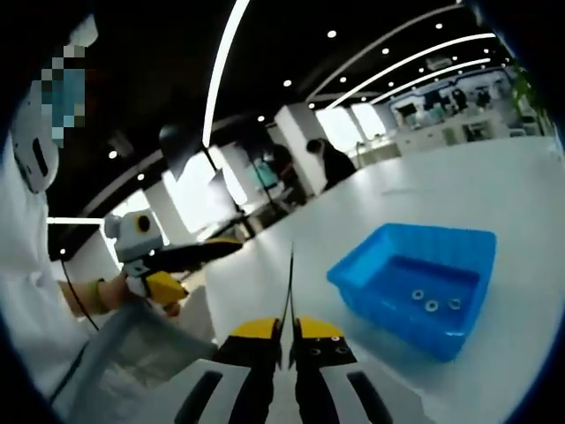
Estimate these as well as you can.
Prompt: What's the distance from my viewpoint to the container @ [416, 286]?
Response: The camera is 0.6 ft from the container @ [416, 286].

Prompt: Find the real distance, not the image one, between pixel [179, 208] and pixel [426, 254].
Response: Roughly 14.3 ft.

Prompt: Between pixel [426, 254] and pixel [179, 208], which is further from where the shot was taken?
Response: I'd go with pixel [179, 208].

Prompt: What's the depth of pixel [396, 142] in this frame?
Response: I'd say 7.1 ft.

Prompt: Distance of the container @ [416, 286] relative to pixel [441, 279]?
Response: Looks like 0.1 ft.

